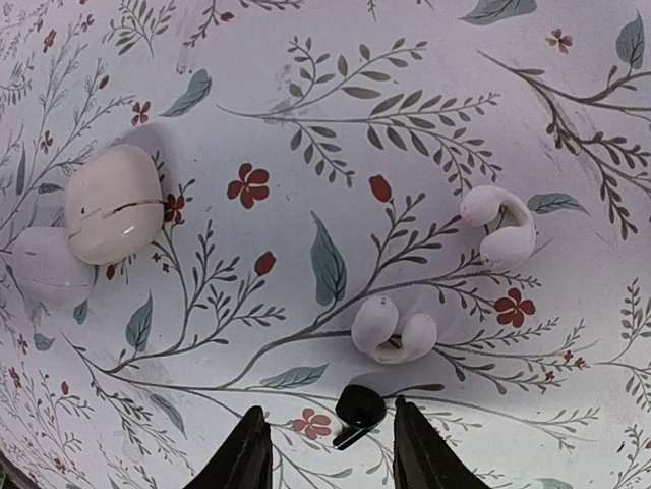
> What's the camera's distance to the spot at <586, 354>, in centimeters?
10.0 cm, roughly.
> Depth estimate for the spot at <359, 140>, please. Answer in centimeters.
Its depth is about 11.5 cm.
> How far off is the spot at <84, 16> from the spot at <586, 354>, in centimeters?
approx 30.6 cm
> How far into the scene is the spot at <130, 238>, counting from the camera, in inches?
4.7 in from the camera.
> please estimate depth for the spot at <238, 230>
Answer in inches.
5.0 in.
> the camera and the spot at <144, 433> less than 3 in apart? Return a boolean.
False
